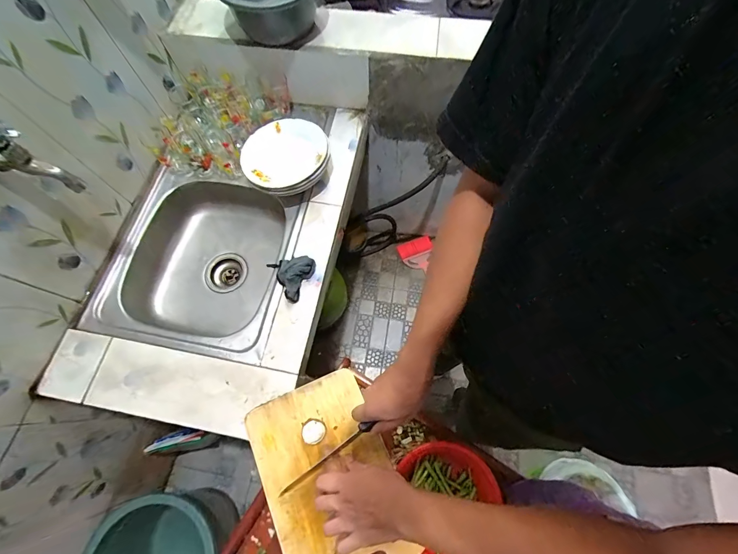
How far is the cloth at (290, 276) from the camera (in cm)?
70.7
